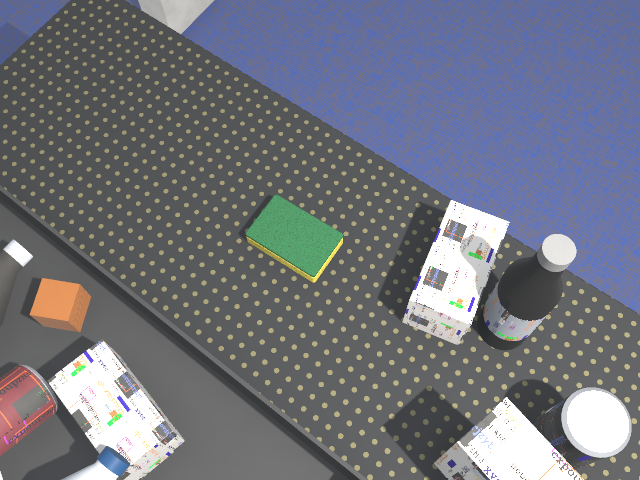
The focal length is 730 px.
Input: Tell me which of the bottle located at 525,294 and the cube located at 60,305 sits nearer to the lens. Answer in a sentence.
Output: Looking at the bottle located at 525,294 and the cube located at 60,305, what sits nearer the lens is the bottle.
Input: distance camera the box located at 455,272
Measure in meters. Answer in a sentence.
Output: Seen from the camera, the box located at 455,272 lies at a depth of 0.80 metres.
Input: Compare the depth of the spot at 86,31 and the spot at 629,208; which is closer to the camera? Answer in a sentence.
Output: Weighing the spot at 86,31 against the spot at 629,208 for camera distance, the nearer is the spot at 86,31.
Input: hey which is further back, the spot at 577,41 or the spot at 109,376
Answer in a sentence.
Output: Given the spot at 577,41 and the spot at 109,376, the farther one from the lens is the spot at 577,41.
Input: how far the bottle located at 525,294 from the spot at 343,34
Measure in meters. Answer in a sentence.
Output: Measured point to point, the bottle located at 525,294 and the spot at 343,34 are 1.65 metres apart.
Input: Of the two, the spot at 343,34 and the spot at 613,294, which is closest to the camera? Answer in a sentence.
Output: Of the two, the spot at 343,34 and the spot at 613,294, the one nearest the camera is the spot at 613,294.
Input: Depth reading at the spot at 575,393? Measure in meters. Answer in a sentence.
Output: The distance between the camera and the spot at 575,393 comes out to 0.71 metres.
